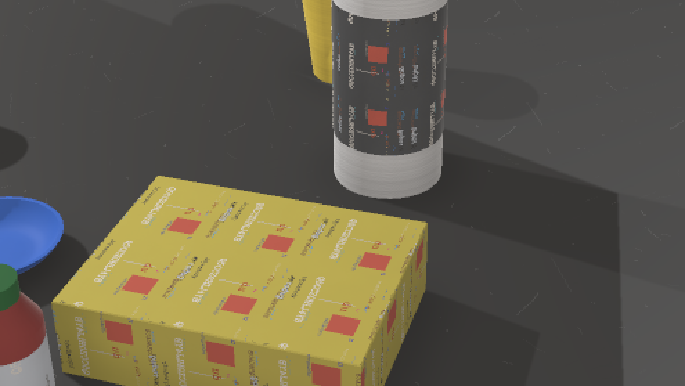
The bottle at 4,359 and the box at 247,303: distance? In centimetres, please. Reply in plain English. -> They're about 15 centimeters apart.
How far off is the point at 163,267 from whoever took this picture? In centimetres, please. Reply in plain English. -> The depth is 80 centimeters.
I need to know: is the bottle at 4,359 over 200 centimeters from the camera? (yes/no) -> No
Tell me the distance from the viewpoint to the point at 163,103. In centimetres, please. Reply in plain English. -> Depth: 110 centimeters.
Which sits in front relative to the camera, the point at 501,187 or the point at 143,334? Reply in plain English. -> It looks like the point at 143,334 is nearer.
